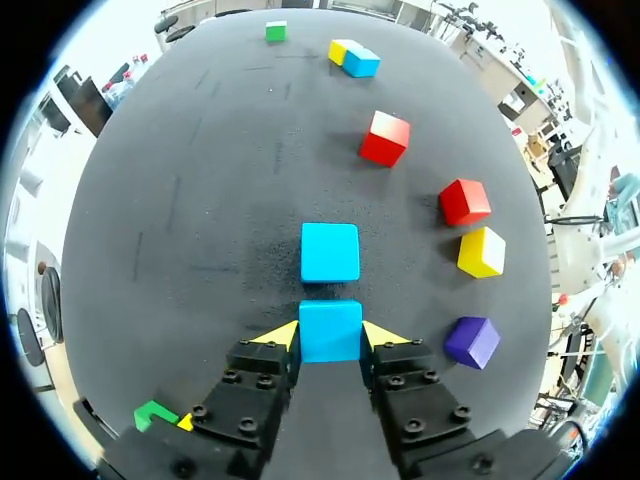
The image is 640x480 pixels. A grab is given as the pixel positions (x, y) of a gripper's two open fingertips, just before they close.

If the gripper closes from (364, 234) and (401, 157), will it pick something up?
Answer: No

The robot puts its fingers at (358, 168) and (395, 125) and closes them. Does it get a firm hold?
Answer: Yes

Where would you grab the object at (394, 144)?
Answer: [[351, 134], [409, 156]]

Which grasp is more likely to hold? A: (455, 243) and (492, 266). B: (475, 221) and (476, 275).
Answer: A

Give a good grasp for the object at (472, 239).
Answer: [[453, 247], [490, 279]]

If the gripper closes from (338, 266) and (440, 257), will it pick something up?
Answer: No

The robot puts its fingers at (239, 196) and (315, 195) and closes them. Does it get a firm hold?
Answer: No

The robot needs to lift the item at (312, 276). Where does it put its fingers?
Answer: [[283, 258], [366, 258]]

